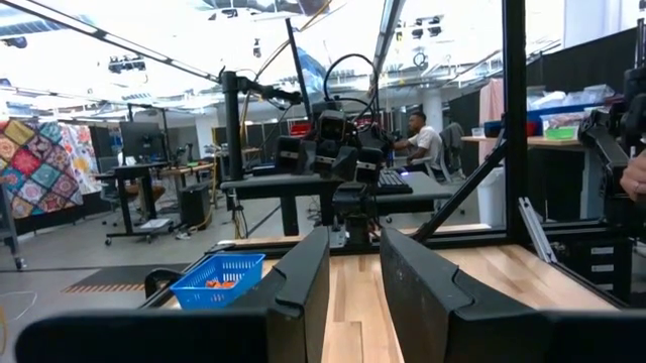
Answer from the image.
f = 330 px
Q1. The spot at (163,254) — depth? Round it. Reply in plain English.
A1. Depth: 11 ft.

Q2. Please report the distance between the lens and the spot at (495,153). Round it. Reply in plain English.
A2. Around 2 ft.

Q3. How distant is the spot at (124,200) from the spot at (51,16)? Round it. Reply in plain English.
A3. Close to 7 ft.

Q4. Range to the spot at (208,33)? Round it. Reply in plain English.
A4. 14 ft.

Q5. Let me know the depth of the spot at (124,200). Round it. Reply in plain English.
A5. I'd say 13 ft.

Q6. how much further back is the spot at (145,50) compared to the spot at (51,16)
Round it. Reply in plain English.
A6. Looks like 4 ft.

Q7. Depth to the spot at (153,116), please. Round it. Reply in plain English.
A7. The spot at (153,116) sits about 17 ft away.

